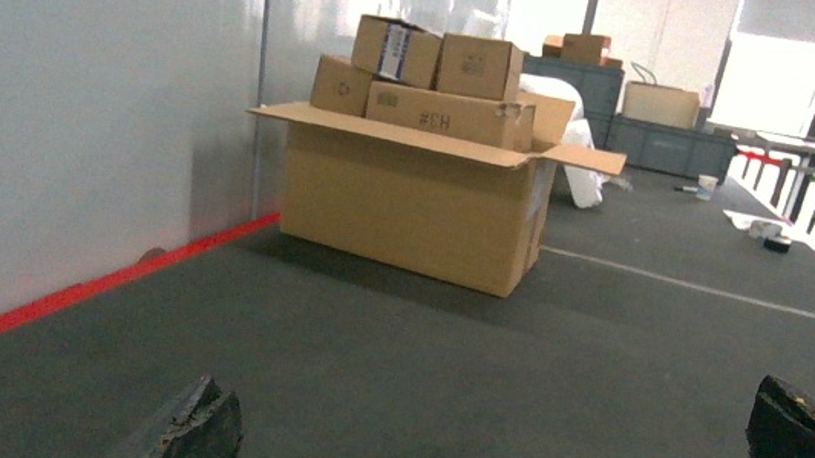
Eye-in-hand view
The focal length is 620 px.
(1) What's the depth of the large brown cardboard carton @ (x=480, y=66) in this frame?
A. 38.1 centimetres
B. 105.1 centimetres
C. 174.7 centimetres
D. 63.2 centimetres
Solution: B
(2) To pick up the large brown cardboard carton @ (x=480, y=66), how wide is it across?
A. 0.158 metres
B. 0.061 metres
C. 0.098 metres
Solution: C
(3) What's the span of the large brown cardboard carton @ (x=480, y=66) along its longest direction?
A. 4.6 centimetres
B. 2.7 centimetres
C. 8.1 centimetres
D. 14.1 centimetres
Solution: D
